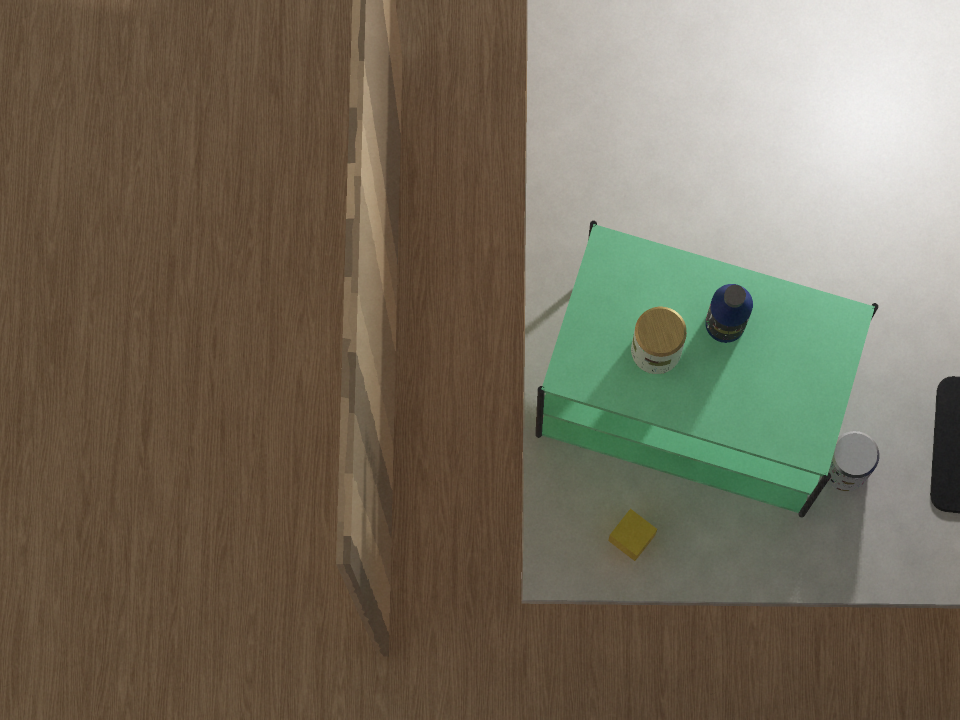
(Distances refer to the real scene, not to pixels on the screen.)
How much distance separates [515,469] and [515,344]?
0.242 metres

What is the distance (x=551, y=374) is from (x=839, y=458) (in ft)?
1.611

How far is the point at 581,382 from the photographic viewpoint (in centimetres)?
333.1

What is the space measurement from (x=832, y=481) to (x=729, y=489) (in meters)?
0.161

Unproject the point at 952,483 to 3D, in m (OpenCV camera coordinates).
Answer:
(0.744, 0.194, 3.581)

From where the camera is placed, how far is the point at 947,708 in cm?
413.5

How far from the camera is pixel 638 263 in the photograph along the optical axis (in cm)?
337.6

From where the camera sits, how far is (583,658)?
4166 millimetres

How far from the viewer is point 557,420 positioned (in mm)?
3611

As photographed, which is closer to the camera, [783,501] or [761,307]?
[761,307]

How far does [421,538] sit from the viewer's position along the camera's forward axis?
4.226 m

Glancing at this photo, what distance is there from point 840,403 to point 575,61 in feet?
2.664

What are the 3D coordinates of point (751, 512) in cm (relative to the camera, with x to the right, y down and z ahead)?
(42.8, 24.0, 358.3)

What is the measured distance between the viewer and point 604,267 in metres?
3.375

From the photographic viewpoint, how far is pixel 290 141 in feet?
14.521

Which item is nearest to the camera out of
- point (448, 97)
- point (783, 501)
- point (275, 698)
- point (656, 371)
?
point (656, 371)

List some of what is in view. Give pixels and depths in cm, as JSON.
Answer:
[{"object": "can", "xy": [853, 460], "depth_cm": 349.0}]
